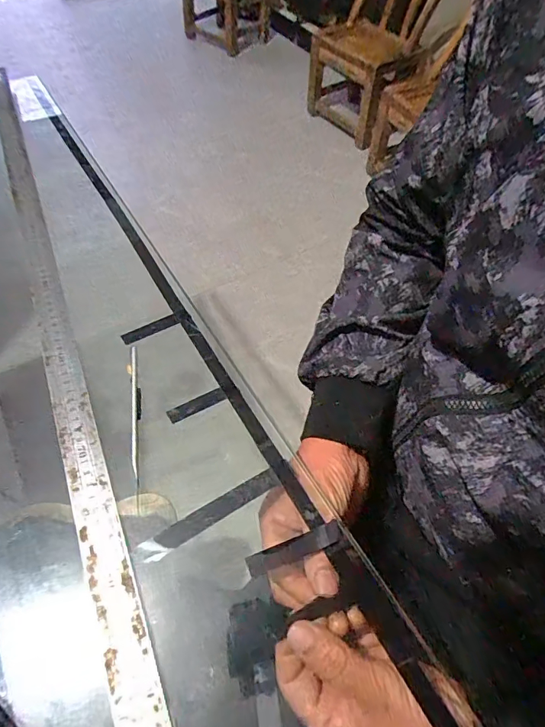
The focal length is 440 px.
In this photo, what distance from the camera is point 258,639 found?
282 mm

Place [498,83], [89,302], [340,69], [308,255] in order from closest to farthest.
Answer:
1. [498,83]
2. [89,302]
3. [308,255]
4. [340,69]

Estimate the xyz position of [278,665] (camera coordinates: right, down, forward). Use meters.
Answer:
(0.004, 0.205, 0.297)

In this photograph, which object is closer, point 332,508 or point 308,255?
point 332,508

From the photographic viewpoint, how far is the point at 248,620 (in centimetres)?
28.8

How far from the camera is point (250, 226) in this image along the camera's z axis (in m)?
1.69

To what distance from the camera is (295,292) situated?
150.5 cm

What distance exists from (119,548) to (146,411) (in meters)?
0.87

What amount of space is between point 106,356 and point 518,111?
123.9 cm

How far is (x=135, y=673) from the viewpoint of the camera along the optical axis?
0.861ft

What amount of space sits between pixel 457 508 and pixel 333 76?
2.11 m

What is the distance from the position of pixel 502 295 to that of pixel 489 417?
0.284 feet

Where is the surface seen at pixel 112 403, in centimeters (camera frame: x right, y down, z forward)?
(-44.2, 11.1, 121.2)

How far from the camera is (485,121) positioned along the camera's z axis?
257 millimetres

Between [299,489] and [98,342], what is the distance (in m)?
1.13

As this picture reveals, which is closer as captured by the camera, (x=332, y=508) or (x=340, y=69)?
(x=332, y=508)

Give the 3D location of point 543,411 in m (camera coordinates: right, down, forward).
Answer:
(0.142, 0.025, 0.230)

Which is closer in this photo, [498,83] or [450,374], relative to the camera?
[498,83]

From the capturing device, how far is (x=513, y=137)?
0.23 metres

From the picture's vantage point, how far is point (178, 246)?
4.964ft

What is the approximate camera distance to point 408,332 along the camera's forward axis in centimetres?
40.2

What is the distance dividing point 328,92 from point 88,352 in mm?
1589

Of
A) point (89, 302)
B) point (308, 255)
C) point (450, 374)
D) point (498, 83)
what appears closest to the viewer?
point (498, 83)
